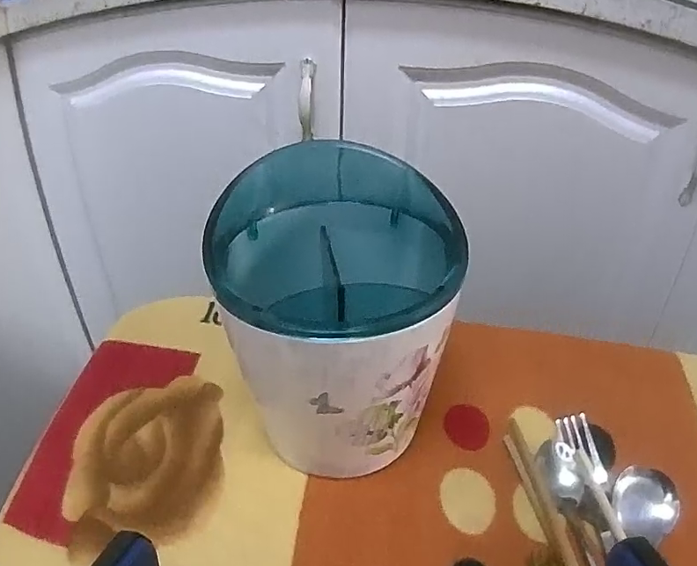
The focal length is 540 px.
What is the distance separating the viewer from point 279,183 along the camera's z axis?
28.4 cm

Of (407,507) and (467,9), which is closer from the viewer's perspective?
(407,507)

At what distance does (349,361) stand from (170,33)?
0.52m

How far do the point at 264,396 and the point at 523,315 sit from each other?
1.745ft

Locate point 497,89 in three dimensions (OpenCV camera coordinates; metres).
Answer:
(0.155, -0.216, 0.548)

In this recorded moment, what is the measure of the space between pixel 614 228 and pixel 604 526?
17.82 inches

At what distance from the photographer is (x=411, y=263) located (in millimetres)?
284

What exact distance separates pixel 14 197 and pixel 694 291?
3.083 feet

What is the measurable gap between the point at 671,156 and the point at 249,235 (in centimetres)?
50.9

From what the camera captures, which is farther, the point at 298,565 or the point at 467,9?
the point at 467,9

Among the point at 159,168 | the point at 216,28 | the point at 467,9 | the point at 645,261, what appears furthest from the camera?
the point at 159,168

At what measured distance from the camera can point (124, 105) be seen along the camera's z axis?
2.051 feet

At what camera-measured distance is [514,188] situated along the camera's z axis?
0.61m

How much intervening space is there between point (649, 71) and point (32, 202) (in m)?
0.81

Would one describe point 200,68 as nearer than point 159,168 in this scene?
Yes

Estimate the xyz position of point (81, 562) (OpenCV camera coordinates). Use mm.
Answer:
(-145, 139, 233)

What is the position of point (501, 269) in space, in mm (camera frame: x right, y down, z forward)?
(192, -21, 672)

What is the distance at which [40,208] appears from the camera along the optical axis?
0.72 meters

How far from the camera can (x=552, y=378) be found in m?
0.34

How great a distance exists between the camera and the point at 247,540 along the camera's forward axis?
0.25 metres

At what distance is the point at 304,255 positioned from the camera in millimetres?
294

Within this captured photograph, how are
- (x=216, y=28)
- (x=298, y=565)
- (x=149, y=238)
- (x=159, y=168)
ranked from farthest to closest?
1. (x=149, y=238)
2. (x=159, y=168)
3. (x=216, y=28)
4. (x=298, y=565)

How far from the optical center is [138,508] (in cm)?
26.2
